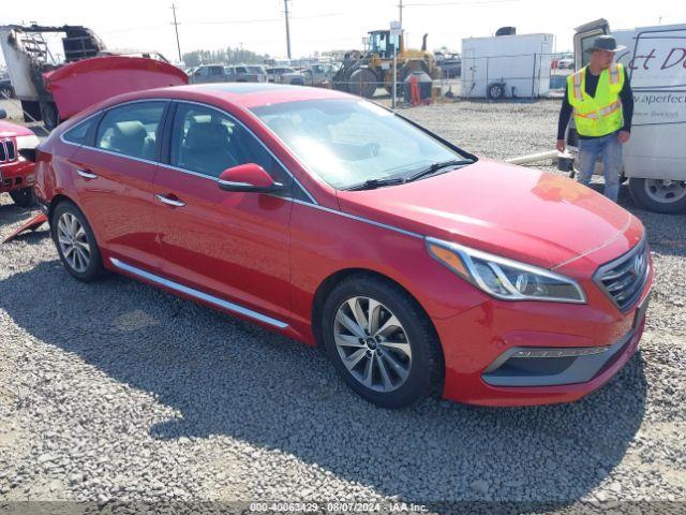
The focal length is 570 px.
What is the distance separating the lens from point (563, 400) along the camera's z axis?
2707 millimetres

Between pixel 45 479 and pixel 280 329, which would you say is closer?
pixel 45 479

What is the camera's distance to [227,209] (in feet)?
11.5

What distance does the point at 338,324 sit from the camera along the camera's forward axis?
3.19 metres

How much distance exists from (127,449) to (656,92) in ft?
20.4

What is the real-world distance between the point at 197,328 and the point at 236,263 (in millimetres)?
860

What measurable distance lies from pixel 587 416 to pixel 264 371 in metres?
1.88

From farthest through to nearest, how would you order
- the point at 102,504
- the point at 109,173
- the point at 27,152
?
the point at 27,152
the point at 109,173
the point at 102,504

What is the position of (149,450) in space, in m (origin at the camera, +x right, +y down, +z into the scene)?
(-0.98, 0.97, 2.88)

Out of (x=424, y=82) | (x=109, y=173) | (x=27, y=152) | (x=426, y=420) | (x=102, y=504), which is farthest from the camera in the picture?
(x=424, y=82)

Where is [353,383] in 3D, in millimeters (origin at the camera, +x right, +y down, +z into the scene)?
(58, 713, 3234)

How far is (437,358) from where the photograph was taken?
285cm

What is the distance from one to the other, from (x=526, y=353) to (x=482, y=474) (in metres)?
0.60

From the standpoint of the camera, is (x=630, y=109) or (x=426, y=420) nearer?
(x=426, y=420)

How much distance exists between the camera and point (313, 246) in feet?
10.3

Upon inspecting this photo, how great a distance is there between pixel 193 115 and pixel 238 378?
71.1 inches

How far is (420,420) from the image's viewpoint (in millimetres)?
3061

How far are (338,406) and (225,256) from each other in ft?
3.83

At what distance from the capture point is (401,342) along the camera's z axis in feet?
9.71

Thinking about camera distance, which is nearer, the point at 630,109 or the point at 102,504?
the point at 102,504

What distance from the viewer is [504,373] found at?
2.73m

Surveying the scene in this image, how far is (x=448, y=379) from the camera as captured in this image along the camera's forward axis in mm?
2846

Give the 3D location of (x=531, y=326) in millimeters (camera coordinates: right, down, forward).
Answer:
(862, 317, 2617)
